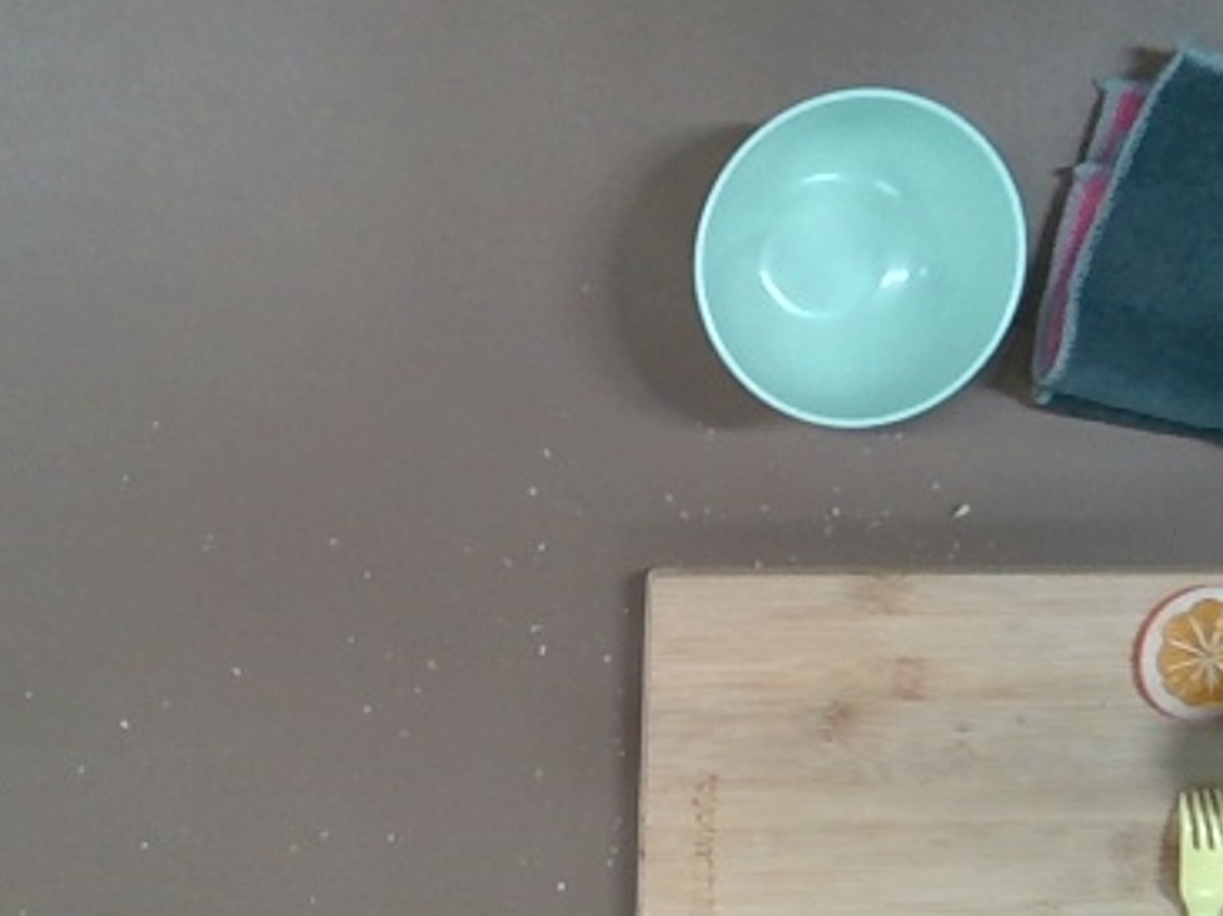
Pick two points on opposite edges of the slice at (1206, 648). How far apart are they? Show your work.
True size ~ 5.6 cm
Opposite edges: (1206, 586), (1206, 717)
Size in pixels = 717 - 586 = 131 px
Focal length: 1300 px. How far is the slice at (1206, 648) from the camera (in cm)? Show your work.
Distance = focal length * true size / size in pixels = 1300 * 5.6 / 131 = 55.6 cm
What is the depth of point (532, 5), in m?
0.50
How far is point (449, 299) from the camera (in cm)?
52.0
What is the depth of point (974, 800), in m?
0.55
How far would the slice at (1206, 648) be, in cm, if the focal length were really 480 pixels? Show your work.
Distance = focal length * true size / size in pixels = 480 * 5.6 / 131 = 20.5 cm
